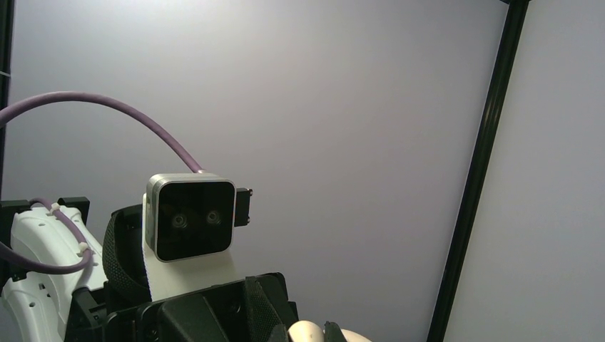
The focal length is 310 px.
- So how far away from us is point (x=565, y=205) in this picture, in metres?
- About 0.60 metres.
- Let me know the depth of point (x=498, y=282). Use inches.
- Roughly 28 inches from the viewpoint.
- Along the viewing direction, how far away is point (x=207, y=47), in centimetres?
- The camera is 58 centimetres from point (x=207, y=47).
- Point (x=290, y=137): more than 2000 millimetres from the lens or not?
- no
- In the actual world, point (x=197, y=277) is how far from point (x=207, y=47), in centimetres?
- Around 52 centimetres, point to point.
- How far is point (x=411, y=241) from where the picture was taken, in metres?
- It's 0.78 metres away.
